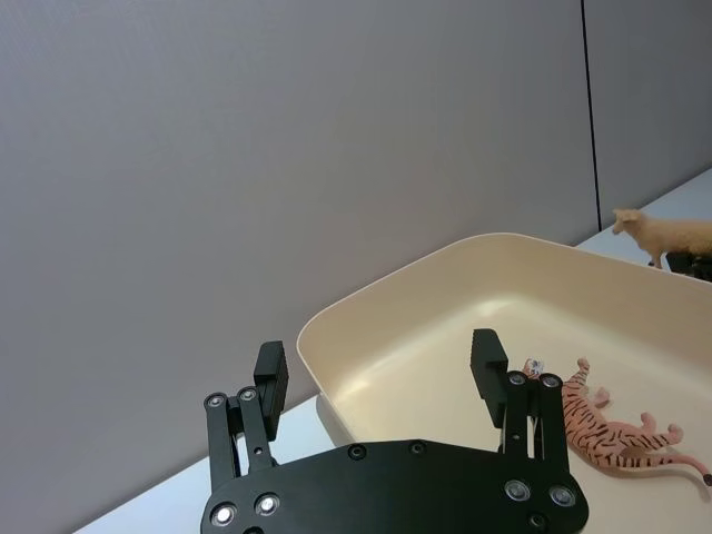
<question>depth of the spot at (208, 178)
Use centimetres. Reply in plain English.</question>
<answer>About 33.8 centimetres from the camera.</answer>
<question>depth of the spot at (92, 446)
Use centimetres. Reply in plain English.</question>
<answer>About 35.1 centimetres from the camera.</answer>
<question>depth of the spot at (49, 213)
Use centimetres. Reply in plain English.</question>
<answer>About 29.6 centimetres from the camera.</answer>
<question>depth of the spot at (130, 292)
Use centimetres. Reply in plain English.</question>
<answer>About 33.3 centimetres from the camera.</answer>
